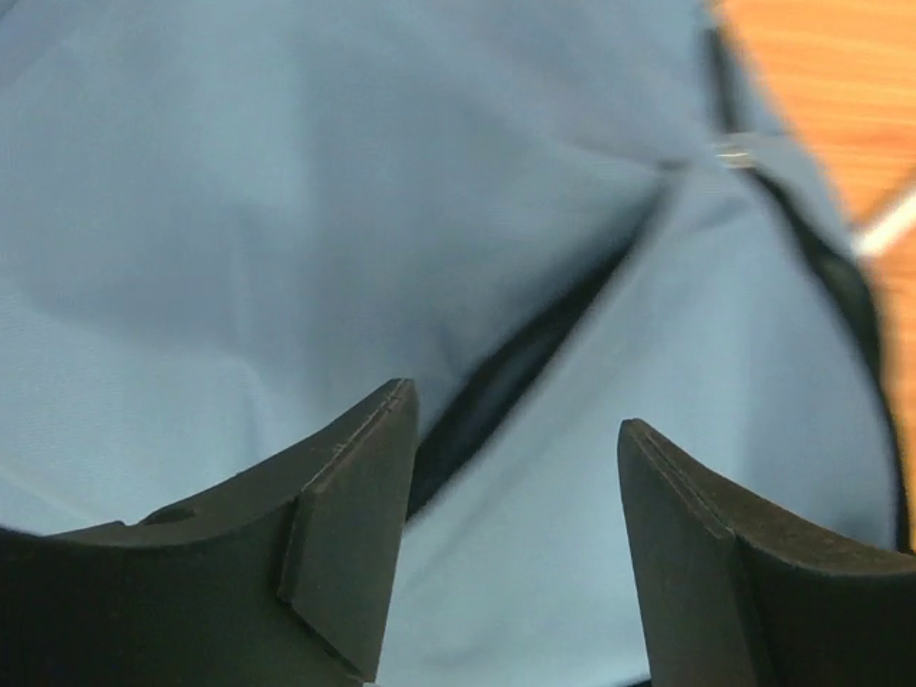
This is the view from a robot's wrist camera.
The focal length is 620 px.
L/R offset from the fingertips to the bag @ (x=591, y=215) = right by 0.029 meters
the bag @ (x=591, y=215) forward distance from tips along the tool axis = 0.109 meters
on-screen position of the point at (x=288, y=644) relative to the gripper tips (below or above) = below
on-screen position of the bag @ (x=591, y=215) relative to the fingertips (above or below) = above
